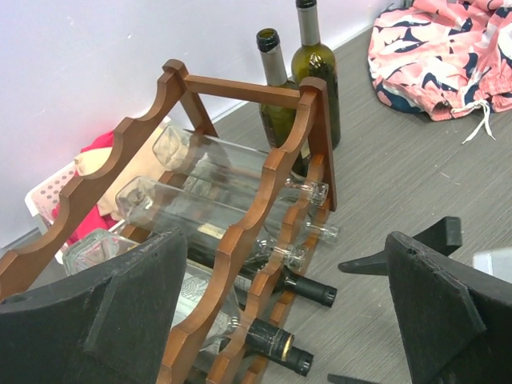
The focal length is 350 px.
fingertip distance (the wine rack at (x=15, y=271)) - 32.8 centimeters
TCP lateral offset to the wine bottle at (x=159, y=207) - Left: 17.0 centimeters
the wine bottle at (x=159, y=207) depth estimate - 45.7 centimeters
